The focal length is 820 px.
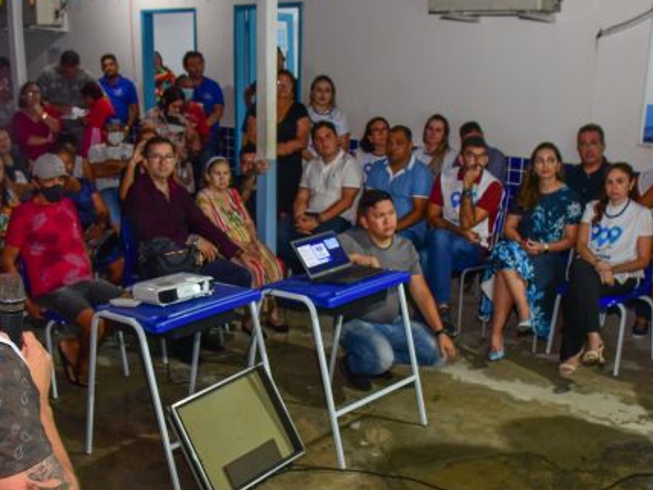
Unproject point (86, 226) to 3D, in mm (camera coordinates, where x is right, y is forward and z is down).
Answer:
(-1928, 6491, -145)

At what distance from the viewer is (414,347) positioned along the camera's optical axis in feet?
15.4

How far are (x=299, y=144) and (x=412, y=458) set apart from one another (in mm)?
3792

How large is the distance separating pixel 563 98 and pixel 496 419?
3.36 m

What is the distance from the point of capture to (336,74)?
28.0 feet

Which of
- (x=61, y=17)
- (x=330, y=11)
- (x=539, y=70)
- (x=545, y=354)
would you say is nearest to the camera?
(x=545, y=354)

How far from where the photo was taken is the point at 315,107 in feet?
25.0

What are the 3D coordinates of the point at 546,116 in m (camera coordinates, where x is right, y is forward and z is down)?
(1.85, 7.01, -1.07)

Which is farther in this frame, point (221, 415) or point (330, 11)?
point (330, 11)

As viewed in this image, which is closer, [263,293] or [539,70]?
[263,293]

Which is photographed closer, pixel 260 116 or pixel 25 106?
pixel 260 116

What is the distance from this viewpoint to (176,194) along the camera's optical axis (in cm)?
536

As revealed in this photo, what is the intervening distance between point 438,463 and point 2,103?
827 cm

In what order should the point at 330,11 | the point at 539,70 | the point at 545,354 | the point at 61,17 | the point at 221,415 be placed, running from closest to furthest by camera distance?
the point at 221,415 < the point at 545,354 < the point at 539,70 < the point at 330,11 < the point at 61,17

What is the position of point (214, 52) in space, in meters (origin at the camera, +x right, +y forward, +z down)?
(-1.37, 10.03, -2.33)

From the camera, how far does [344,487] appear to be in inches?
150

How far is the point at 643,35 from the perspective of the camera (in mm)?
6453

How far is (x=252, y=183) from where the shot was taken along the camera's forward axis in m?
6.38

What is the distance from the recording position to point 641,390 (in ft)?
16.5

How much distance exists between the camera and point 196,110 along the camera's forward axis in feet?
26.9

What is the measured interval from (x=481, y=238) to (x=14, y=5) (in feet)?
17.8

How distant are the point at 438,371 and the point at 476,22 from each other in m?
3.51

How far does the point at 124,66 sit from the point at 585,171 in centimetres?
704
